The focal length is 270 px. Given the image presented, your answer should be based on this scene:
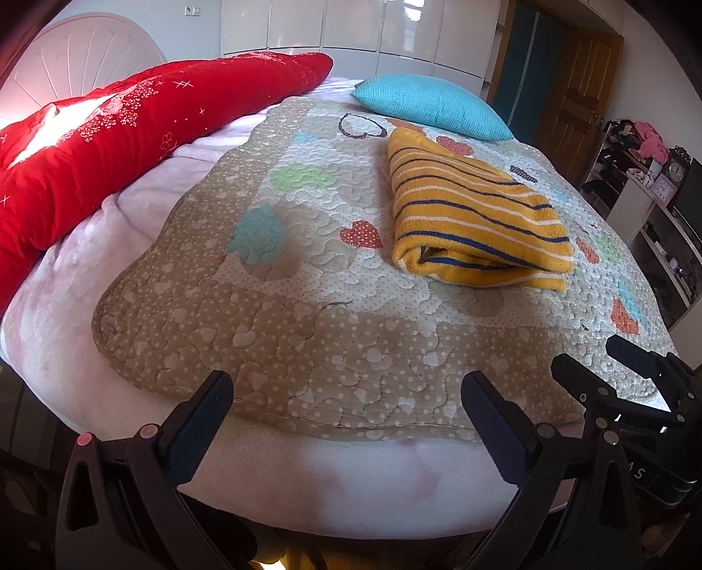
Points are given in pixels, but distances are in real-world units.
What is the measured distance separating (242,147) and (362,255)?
1.034 ft

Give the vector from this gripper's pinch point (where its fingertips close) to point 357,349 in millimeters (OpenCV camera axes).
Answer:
(7, 4, 51)

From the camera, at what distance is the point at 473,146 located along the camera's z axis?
51.3 cm

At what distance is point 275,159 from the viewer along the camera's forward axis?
36.5 cm

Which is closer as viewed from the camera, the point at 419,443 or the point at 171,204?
the point at 419,443

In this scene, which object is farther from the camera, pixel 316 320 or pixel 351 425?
pixel 316 320

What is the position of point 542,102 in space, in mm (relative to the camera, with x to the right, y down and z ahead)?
(2317, -2271, 1951)

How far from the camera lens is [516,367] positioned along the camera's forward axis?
177mm

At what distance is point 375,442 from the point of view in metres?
0.14

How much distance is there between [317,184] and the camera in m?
0.32

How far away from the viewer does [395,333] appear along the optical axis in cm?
19.2

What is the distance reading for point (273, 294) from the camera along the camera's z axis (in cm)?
20.4

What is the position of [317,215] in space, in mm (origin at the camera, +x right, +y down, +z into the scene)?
(-33, -82, 280)

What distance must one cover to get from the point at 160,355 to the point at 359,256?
183 mm

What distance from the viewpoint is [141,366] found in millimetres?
138

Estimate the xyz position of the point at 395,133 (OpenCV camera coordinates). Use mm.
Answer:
(75, -252, 369)

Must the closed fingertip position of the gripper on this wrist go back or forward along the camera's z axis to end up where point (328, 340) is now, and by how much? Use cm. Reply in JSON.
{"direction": "forward", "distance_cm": 5.4}

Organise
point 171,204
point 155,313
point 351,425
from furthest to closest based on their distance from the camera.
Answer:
point 171,204 → point 155,313 → point 351,425

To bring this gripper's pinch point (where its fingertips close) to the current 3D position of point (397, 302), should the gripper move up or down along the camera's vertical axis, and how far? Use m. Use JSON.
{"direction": "up", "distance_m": 0.027}

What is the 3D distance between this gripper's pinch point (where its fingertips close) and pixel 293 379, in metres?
0.05

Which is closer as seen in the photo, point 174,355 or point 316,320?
point 174,355

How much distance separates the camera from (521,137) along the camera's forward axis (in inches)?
94.86

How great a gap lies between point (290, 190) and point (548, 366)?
33.4cm

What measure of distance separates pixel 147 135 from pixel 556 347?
0.62 meters

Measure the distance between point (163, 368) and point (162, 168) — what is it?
0.40 m

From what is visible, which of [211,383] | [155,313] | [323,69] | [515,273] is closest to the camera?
[211,383]
